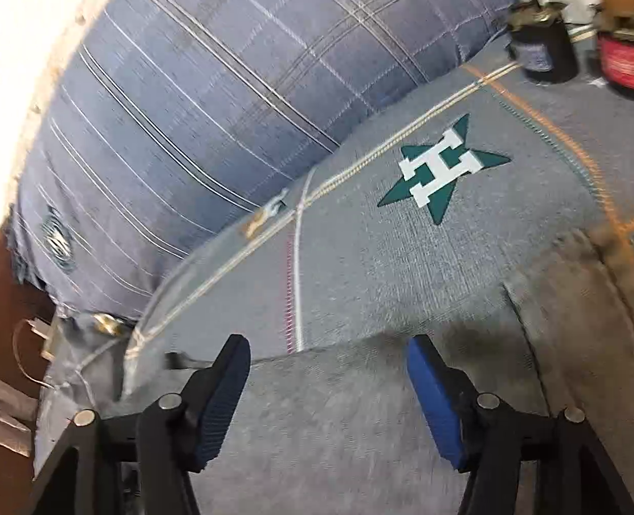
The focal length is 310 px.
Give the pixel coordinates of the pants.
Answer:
(346, 448)

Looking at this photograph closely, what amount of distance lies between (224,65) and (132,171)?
24.4 cm

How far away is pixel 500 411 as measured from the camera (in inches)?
2.68

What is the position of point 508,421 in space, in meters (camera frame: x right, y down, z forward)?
(0.050, 0.044, 0.063)

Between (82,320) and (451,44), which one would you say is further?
(82,320)

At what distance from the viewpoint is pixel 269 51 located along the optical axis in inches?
13.41

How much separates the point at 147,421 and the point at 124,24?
53.0cm

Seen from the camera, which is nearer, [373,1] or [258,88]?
[373,1]

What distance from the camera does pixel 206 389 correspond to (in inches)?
3.24

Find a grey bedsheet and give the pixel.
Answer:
(422,254)

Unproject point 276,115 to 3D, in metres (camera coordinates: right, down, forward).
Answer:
(-0.056, -0.195, 0.400)

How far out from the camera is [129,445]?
6.3 cm

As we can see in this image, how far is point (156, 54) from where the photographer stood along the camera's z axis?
1.131 ft

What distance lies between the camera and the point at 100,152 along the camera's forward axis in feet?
1.451

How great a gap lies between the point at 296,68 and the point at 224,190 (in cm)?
22.3

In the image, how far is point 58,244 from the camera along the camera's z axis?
54.2 centimetres

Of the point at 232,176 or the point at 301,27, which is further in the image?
the point at 232,176

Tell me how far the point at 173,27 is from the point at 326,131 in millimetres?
280

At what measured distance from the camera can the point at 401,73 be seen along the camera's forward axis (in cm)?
34.8
